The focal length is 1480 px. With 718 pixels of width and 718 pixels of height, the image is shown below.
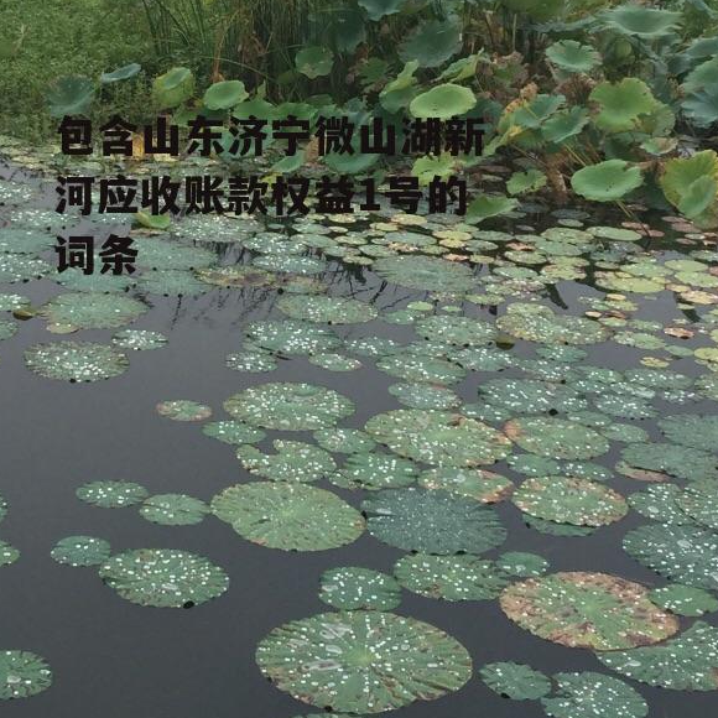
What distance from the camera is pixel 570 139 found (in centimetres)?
417

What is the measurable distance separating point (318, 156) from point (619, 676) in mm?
2579

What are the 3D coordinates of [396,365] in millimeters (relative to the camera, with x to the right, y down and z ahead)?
(71, 11, 2855)

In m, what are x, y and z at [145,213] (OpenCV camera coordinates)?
(-0.54, -0.37, 3.70)

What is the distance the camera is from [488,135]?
434 cm

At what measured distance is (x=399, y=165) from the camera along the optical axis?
4.37 m

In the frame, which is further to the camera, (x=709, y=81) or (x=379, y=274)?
(x=709, y=81)

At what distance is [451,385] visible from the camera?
280 centimetres

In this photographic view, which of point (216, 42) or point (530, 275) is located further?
point (216, 42)

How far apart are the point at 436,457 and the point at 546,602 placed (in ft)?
1.49

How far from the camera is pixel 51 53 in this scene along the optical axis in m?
5.10

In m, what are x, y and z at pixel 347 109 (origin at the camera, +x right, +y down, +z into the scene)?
(-0.03, -0.74, 4.35)

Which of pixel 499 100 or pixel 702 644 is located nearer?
pixel 702 644

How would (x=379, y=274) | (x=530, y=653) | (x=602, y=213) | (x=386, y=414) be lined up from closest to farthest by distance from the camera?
(x=530, y=653), (x=386, y=414), (x=379, y=274), (x=602, y=213)

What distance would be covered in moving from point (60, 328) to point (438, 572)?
43.2 inches

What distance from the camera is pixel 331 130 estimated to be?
4.32m

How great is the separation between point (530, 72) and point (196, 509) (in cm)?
268

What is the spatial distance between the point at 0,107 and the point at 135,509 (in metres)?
2.72

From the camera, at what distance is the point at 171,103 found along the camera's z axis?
14.9ft

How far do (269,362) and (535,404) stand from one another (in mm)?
506

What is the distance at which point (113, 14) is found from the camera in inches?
220

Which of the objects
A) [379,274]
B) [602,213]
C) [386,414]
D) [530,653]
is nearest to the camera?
[530,653]

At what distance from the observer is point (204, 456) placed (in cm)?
243
